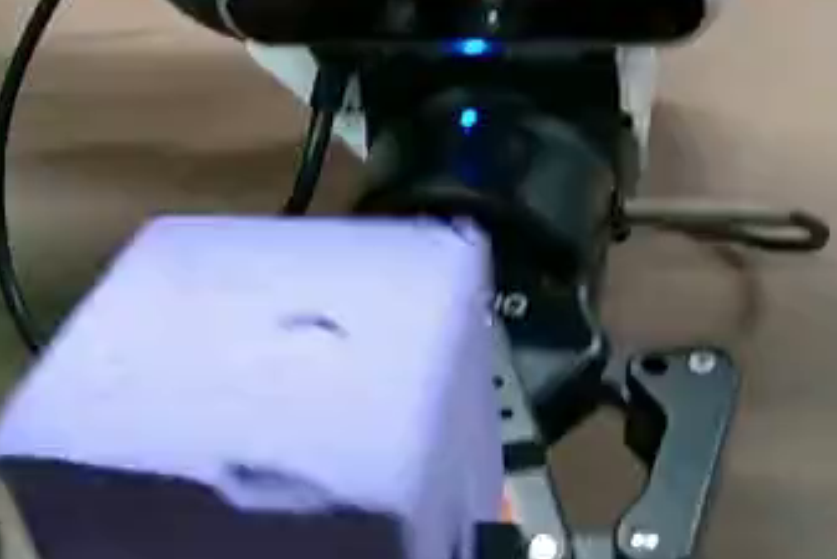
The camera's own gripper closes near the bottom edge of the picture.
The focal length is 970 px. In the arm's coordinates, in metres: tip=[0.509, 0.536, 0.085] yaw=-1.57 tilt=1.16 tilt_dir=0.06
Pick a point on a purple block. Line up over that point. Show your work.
Purple block: at (247, 455)
Going straight down, the gripper lands at: (243, 547)
Offset right in the image ≈ 0.011 m
Offset up in the image ≈ -0.030 m, ignoring height (the point only appears above the landing spot because of the viewpoint)
Image right, in the arm's axes = (cos(yaw), sin(yaw)) = (cos(-1.57), sin(-1.57)) = (0.001, -1.000)
Image up, in the arm's axes = (-sin(yaw), cos(yaw)) = (1.000, 0.001)
Move = offset right · image right + offset up · image up = 0.011 · (0.001, -1.000) + (-0.030) · (1.000, 0.001) = (-0.030, -0.011) m
Target = tip + move = (0.509, 0.536) + (-0.030, -0.011) = (0.479, 0.525) m
Length of the move = √((-0.030)² + (-0.011)²) = 0.032 m
Already lined up (within 0.02 m)? 0.032 ≥ 0.02, so no
